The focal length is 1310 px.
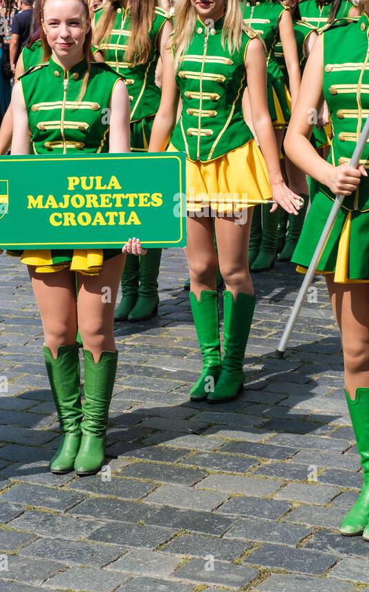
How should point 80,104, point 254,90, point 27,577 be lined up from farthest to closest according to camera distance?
point 254,90 → point 80,104 → point 27,577

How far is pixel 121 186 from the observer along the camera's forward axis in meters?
5.02

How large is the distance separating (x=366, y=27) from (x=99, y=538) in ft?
6.61

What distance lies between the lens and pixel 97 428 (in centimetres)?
539

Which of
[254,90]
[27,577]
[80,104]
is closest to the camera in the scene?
[27,577]

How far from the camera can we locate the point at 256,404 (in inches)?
247

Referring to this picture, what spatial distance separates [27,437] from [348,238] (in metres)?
2.01

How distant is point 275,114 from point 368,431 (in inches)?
194

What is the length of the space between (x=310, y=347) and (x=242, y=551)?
2932 millimetres

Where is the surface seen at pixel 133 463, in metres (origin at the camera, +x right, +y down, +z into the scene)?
(-0.21, 0.69, 5.45)

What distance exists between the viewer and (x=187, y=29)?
6251 millimetres

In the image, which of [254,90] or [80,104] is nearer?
[80,104]

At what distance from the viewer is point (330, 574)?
4317 millimetres

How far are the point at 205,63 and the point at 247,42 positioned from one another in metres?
0.22

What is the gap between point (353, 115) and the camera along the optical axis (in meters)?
4.47

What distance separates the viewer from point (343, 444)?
5.63m

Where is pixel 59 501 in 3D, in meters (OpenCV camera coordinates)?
(-0.48, 0.78, 5.03)

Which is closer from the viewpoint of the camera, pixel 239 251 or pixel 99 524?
pixel 99 524

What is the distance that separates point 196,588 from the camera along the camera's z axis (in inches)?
166

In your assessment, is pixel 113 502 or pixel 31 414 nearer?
pixel 113 502

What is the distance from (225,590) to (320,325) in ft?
12.6

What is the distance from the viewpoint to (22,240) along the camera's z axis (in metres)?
5.09

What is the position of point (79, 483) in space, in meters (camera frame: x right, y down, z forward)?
(-0.42, 0.74, 5.23)
